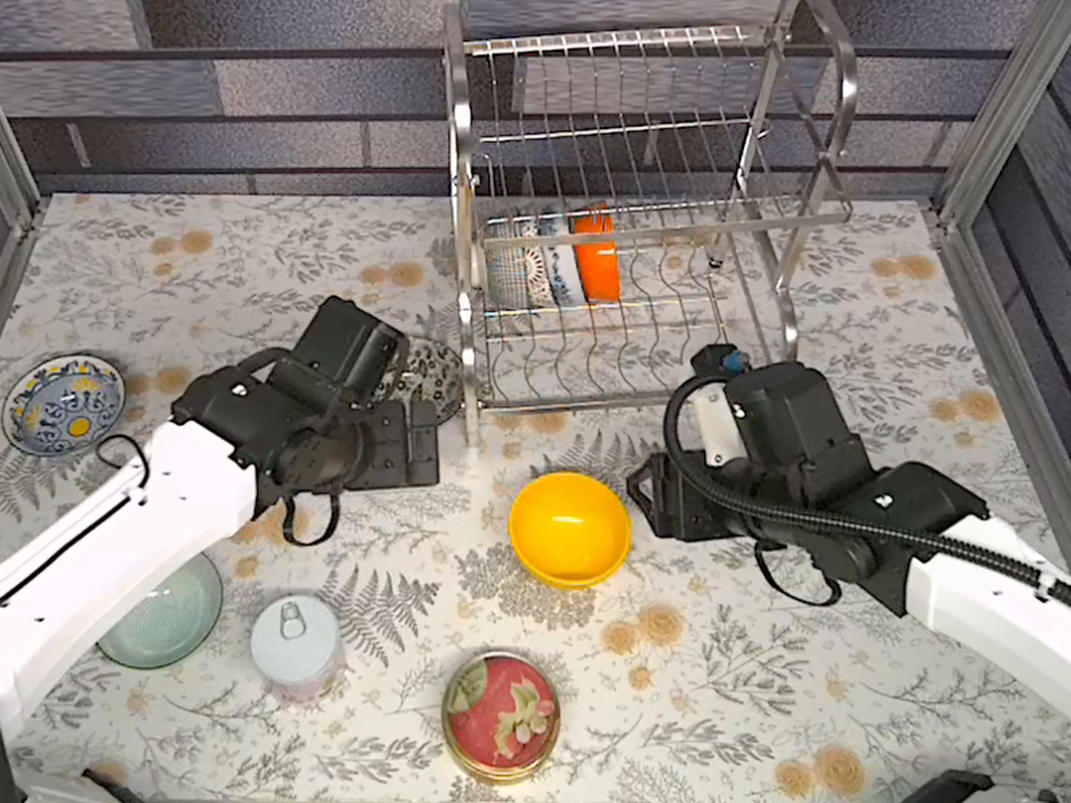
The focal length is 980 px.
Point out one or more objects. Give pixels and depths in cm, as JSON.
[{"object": "dark glass patterned bowl", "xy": [510, 265], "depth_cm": 100.6}, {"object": "blue yellow patterned plate", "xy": [65, 408], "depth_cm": 102.8}, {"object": "red floral bowl", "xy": [502, 714], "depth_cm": 80.6}]
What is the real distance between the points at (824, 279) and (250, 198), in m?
0.717
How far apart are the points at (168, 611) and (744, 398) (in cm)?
55.4
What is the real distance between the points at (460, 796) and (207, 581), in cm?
28.2
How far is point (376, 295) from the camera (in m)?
1.148
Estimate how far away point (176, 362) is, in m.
1.086
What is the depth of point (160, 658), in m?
0.827
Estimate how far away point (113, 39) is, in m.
1.090
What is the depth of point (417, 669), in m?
0.870
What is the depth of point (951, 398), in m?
1.061
